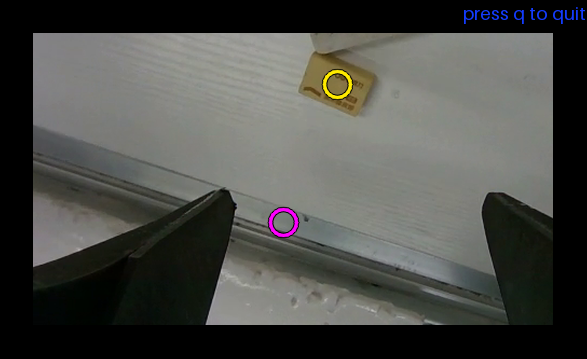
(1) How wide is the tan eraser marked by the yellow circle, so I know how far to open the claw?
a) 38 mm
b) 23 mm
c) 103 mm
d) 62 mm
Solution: b
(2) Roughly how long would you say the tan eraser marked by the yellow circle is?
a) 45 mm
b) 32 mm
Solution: b
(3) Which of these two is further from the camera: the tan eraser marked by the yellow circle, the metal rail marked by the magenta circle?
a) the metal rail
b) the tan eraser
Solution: a
